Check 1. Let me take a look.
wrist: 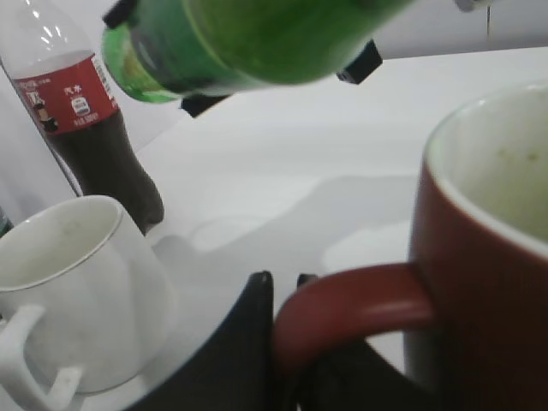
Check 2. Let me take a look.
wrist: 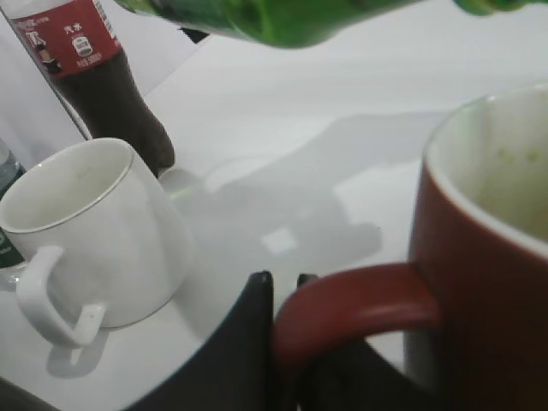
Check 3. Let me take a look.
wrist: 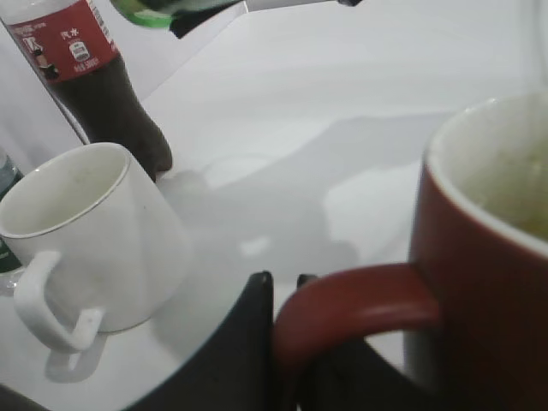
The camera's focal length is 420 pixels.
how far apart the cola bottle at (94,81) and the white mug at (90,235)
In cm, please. Somewhere around 15.4cm.
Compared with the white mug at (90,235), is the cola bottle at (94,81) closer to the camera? Nope
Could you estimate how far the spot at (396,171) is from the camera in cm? The depth is 31.4cm.
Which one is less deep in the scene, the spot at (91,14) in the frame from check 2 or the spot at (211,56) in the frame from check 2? Looks like the spot at (91,14) in the frame from check 2.
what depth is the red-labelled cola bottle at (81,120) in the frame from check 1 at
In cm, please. Maybe 32.7cm.
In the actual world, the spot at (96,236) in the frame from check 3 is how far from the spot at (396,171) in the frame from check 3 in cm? 20.9cm or so.
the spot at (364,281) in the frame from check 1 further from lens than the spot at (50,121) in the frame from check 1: Nope
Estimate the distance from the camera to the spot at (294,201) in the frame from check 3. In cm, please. It's roughly 31.8cm from the lens.
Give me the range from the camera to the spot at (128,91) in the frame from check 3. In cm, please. About 35.9cm from the camera.
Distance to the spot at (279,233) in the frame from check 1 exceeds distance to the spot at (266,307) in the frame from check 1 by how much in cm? 24.9cm behind.
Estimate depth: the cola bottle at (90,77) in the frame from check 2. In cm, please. The cola bottle at (90,77) in the frame from check 2 sits about 32.5cm away.
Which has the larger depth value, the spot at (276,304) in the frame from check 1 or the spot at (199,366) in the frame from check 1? The spot at (276,304) in the frame from check 1, it's more distant.
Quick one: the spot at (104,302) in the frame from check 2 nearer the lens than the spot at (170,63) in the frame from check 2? Yep
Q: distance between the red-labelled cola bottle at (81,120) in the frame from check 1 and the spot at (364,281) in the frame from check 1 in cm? That's roughly 30.9cm.
